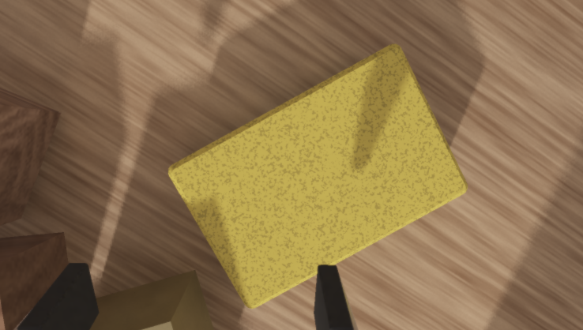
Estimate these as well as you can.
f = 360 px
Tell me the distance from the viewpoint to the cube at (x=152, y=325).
11.9 cm
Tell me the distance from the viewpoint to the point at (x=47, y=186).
15.8 cm
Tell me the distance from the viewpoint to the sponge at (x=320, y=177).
14.0 cm
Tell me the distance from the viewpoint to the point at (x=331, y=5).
16.4 cm
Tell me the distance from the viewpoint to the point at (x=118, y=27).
15.6 cm
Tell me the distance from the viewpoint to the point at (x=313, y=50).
16.4 cm
